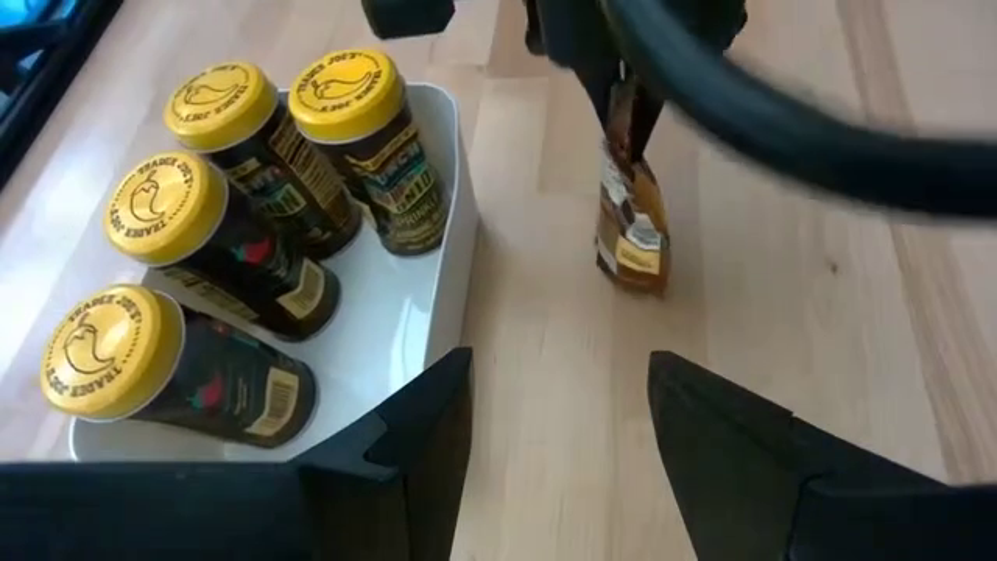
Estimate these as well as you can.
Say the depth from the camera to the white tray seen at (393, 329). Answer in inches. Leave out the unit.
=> 11.0
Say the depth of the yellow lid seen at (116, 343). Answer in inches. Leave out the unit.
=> 6.8
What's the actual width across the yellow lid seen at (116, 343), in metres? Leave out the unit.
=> 0.046
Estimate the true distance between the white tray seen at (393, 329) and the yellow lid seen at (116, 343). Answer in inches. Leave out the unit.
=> 5.1
